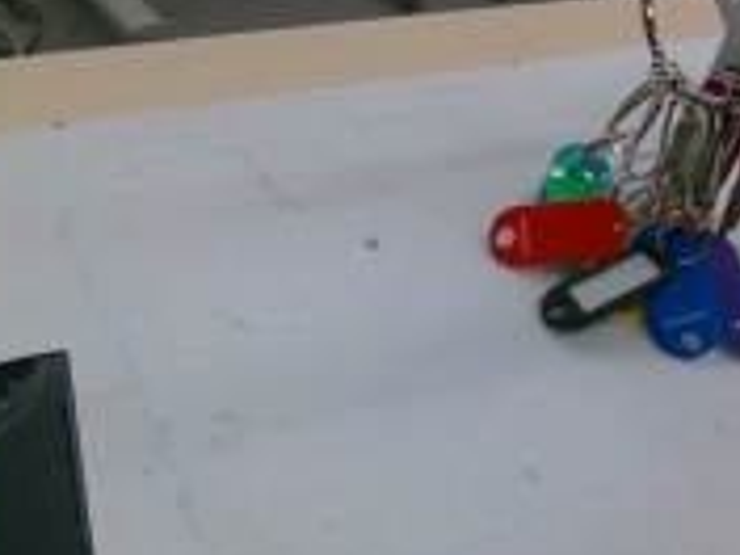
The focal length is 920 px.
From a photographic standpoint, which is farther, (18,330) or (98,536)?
(18,330)

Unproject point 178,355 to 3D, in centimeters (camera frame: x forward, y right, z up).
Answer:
(26.9, -5.5, -2.3)

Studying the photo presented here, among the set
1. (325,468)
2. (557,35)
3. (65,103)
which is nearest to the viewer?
(325,468)

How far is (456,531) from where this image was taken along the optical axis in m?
0.236

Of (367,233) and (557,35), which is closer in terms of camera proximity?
(367,233)

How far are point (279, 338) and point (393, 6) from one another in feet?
5.336

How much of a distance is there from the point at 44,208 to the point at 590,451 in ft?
0.630

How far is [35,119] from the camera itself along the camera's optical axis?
0.367 metres

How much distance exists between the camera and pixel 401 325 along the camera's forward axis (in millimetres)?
289

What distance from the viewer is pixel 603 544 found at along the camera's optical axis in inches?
9.38

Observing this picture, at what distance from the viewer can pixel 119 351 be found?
0.878 ft

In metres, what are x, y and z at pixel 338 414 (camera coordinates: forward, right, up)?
(0.261, -0.009, -0.039)

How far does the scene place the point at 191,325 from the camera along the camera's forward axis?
27.8cm

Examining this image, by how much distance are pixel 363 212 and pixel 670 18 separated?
26.3cm

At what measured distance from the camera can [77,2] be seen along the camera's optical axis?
1634mm

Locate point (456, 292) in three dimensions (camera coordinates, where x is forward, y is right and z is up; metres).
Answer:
(0.304, 0.029, -0.005)

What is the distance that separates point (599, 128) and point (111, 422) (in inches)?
9.49

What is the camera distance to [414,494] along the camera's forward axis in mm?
244

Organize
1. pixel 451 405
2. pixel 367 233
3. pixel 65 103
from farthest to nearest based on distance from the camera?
pixel 65 103
pixel 367 233
pixel 451 405

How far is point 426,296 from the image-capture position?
0.300m

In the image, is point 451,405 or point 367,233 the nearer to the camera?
point 451,405

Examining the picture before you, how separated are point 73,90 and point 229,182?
0.102m

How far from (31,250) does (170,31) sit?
4.655 feet
